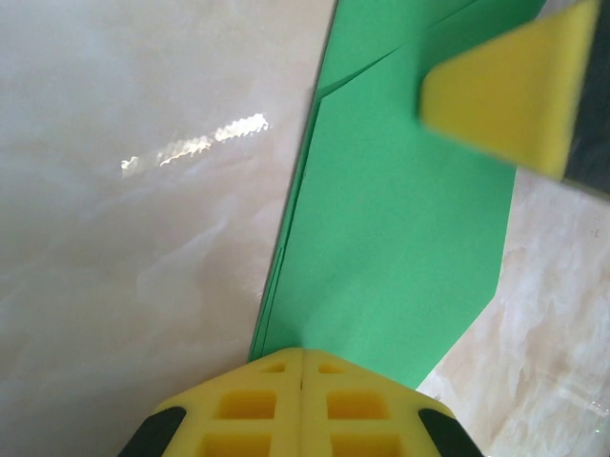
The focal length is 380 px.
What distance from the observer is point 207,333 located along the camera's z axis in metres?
0.080

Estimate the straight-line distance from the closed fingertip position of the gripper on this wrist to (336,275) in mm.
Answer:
25

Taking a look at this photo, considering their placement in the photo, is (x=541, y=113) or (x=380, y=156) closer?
(x=541, y=113)

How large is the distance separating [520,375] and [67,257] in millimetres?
193

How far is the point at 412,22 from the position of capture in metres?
0.095

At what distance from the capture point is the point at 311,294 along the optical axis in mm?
91

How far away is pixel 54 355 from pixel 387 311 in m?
0.081

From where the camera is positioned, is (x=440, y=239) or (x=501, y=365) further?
(x=501, y=365)

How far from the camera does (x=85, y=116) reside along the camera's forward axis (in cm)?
6.1

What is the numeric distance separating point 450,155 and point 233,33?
0.073m

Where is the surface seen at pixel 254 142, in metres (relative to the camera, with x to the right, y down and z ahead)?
(-0.009, -0.019, 0.079)

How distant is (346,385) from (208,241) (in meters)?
0.039

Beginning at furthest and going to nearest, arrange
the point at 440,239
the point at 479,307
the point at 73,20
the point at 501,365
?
1. the point at 501,365
2. the point at 479,307
3. the point at 440,239
4. the point at 73,20

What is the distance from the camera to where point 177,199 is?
2.84 inches

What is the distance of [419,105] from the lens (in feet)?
0.330

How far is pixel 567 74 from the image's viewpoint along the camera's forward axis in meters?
0.068

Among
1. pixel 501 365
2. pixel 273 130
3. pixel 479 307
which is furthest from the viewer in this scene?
pixel 501 365

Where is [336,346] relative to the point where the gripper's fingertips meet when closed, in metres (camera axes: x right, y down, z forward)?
(0.009, -0.004, 0.005)

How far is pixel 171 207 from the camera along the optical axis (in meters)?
0.072

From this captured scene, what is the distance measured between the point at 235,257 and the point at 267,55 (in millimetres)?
43

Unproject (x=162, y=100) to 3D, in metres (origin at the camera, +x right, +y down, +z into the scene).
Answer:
(-0.025, -0.024, 0.068)

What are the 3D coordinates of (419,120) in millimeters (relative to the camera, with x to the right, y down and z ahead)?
(33, -30, 101)

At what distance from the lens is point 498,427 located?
170 mm

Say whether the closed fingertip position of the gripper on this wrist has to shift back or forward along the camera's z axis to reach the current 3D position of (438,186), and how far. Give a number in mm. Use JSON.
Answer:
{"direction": "forward", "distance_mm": 18}

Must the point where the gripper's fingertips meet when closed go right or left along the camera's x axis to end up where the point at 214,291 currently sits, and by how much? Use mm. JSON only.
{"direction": "left", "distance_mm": 19}

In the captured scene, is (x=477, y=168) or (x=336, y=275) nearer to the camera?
(x=336, y=275)

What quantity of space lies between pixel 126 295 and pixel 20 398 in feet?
0.075
